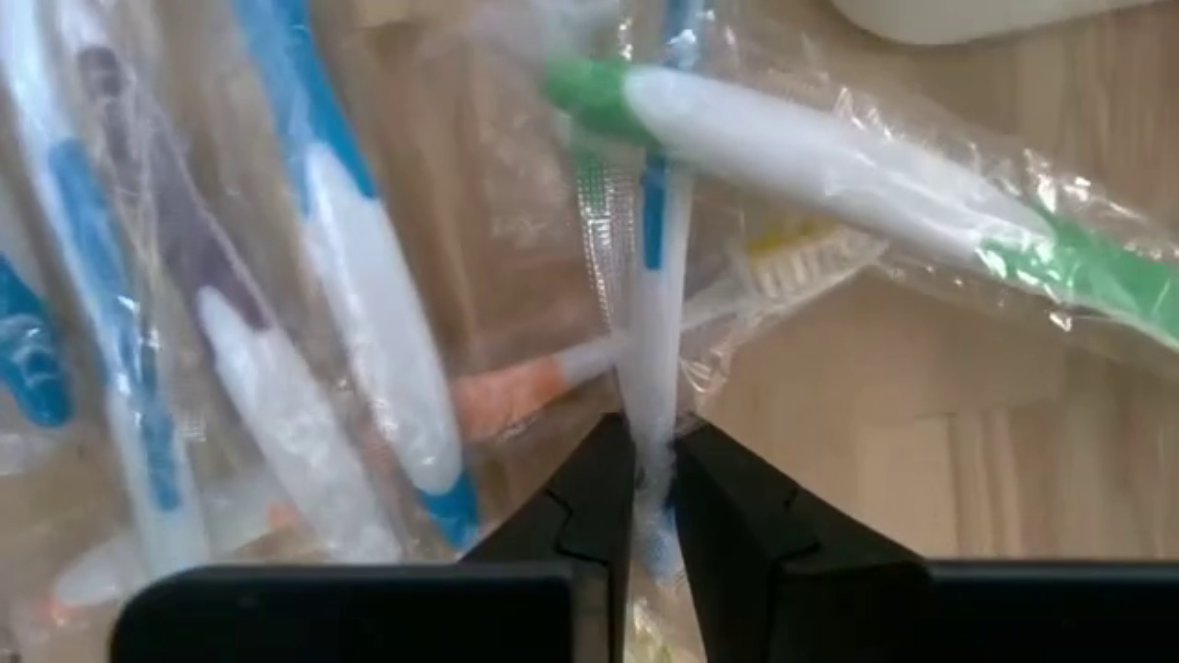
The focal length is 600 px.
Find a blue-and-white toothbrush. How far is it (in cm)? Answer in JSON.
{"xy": [350, 238], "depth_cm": 10.2}
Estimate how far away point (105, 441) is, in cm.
11.3
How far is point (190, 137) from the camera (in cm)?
10.8
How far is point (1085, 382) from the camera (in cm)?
10.5
